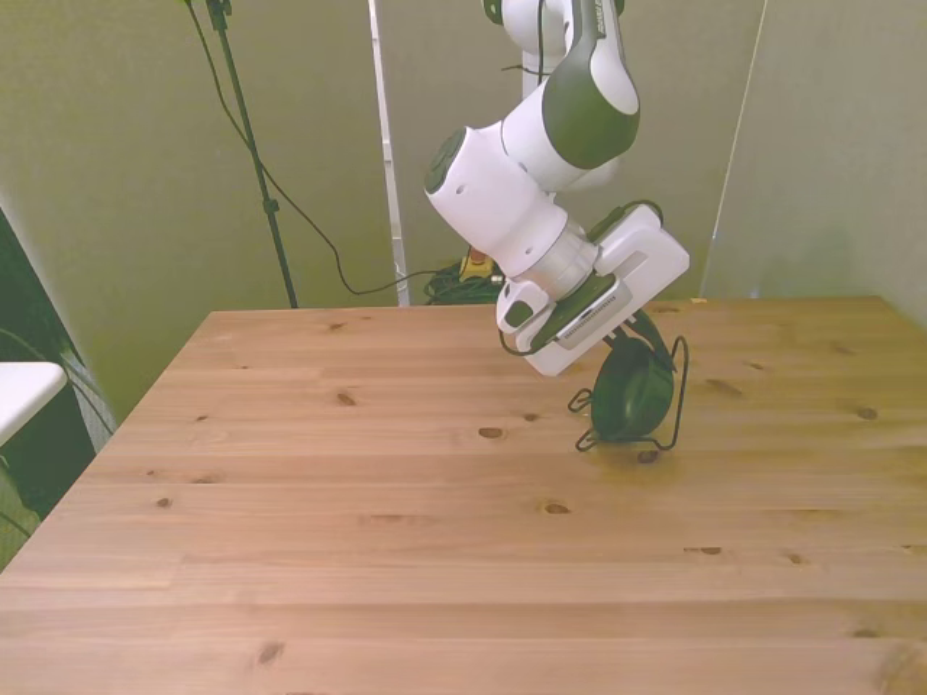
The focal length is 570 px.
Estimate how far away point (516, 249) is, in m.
0.544
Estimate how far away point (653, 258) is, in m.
0.563
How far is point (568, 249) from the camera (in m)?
0.546
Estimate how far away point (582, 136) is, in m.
0.504
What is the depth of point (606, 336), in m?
0.618
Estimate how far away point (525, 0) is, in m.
0.639
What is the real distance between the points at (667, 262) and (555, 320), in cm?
12.5
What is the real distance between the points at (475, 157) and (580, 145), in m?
0.094
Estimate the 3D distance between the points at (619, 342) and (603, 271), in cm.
9.0
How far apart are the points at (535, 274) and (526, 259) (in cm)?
1.7
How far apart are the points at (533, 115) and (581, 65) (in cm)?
5.8
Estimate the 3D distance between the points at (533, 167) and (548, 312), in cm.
14.4
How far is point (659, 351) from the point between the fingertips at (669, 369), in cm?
3.8
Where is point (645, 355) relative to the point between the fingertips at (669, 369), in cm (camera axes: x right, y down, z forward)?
-3.4, -1.7, -2.0
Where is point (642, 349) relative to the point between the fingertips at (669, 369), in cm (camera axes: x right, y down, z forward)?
-3.8, -2.3, -2.2
